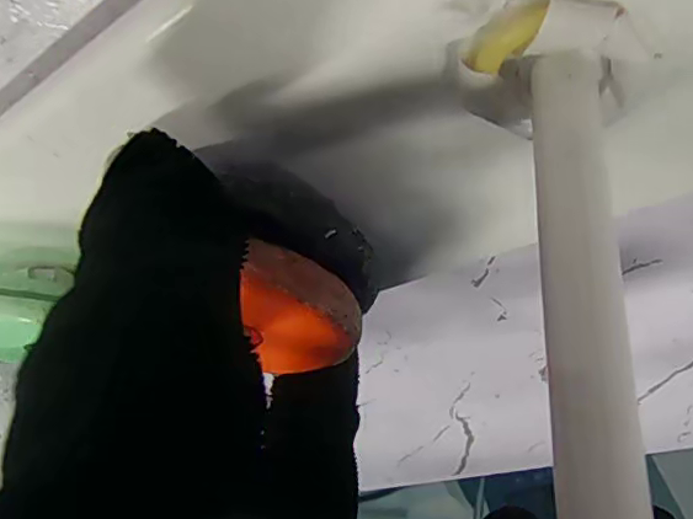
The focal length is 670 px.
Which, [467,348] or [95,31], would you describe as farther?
[467,348]

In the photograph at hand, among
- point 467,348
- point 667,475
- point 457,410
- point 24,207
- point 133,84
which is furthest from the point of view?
point 667,475

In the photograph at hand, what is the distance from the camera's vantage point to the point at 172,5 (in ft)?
0.35

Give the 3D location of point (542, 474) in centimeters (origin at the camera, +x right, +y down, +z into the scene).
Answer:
(16.8, 18.4, 55.3)

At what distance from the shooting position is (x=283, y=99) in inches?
4.58

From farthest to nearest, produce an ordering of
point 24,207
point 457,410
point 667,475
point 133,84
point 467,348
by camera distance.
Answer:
point 667,475 → point 457,410 → point 467,348 → point 24,207 → point 133,84

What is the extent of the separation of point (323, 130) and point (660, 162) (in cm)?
6.3

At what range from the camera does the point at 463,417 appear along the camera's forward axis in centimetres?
28.5

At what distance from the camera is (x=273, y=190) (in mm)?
137

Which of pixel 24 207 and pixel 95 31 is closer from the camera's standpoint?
pixel 95 31

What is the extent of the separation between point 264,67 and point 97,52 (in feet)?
0.09

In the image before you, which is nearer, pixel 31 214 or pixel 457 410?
pixel 31 214

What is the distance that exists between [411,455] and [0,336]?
22.6cm

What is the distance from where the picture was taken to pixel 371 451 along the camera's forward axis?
34.8 cm

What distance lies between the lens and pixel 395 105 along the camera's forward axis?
0.375ft

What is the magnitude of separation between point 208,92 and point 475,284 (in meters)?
0.09

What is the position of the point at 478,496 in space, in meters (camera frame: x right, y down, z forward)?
(0.118, 0.212, 0.584)

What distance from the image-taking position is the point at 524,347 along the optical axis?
215 mm

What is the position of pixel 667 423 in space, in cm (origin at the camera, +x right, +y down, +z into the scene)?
(13.5, 6.9, 26.5)

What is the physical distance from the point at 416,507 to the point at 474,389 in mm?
419

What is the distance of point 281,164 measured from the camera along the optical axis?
0.13 metres

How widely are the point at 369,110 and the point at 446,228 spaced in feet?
0.12

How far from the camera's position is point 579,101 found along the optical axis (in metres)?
0.10
